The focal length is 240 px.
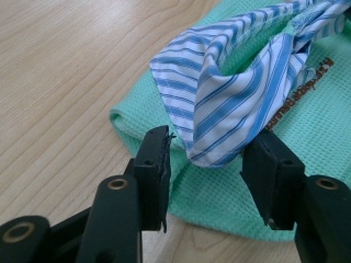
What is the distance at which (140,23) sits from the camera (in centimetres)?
19.6

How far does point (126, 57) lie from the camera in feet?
0.598

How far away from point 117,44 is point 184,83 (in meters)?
0.111

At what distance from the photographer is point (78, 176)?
0.479ft

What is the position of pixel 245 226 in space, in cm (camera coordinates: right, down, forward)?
(3.7, 5.0, 12.4)

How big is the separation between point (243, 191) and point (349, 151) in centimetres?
7.1

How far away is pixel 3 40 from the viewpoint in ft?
0.653

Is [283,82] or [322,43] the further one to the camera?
[322,43]

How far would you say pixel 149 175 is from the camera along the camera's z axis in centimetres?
7.4

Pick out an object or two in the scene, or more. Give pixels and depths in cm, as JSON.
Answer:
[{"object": "striped cloth", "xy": [224, 93], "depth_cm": 8.6}]

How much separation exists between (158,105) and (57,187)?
7.8cm

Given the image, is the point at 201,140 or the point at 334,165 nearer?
the point at 201,140

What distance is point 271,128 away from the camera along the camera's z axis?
0.147 metres

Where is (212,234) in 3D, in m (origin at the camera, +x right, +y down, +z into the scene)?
(0.020, 0.055, 0.128)

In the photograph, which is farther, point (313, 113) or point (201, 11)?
point (201, 11)

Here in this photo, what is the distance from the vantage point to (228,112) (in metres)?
0.088

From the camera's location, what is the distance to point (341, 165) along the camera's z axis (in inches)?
5.43

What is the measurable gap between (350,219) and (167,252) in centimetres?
9.5
